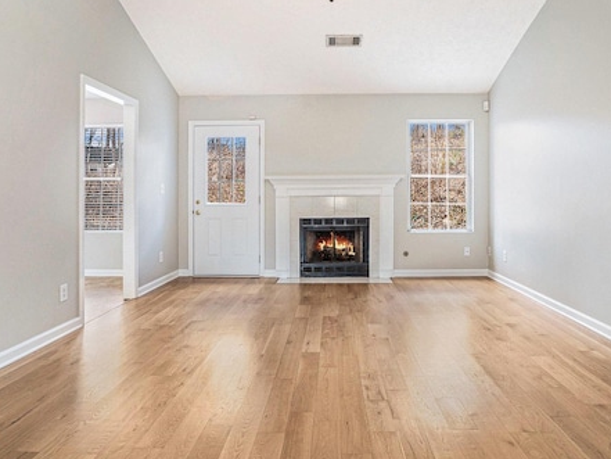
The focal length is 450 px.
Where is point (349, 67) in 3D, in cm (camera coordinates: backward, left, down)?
(-544, -55, -199)

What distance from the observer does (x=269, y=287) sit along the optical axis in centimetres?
551

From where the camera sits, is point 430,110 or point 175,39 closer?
point 175,39

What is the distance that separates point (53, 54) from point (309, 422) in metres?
3.19

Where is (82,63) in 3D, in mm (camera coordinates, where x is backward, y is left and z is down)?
(-3859, 1866, -1402)

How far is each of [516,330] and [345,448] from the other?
225cm

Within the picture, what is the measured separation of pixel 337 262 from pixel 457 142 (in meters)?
2.36

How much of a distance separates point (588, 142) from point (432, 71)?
2412 mm

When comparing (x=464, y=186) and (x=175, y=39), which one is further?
(x=464, y=186)

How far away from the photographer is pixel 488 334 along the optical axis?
136 inches

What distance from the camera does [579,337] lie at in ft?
11.0

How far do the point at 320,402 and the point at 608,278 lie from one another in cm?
247

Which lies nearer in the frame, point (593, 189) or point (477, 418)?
point (477, 418)

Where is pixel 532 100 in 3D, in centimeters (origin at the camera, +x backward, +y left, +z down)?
(-457, -239, -135)

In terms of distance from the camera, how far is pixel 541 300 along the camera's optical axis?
175 inches

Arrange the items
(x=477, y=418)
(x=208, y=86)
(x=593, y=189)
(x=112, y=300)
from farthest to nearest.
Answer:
(x=208, y=86), (x=112, y=300), (x=593, y=189), (x=477, y=418)

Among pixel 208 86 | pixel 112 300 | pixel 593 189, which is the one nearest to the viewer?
pixel 593 189

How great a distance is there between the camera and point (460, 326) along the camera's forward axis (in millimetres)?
3700

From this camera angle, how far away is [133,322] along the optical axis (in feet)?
13.1

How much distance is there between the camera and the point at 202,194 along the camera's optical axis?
247 inches

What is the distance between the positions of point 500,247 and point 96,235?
18.3 ft

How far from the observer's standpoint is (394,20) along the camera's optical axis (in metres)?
4.59

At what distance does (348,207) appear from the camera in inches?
238
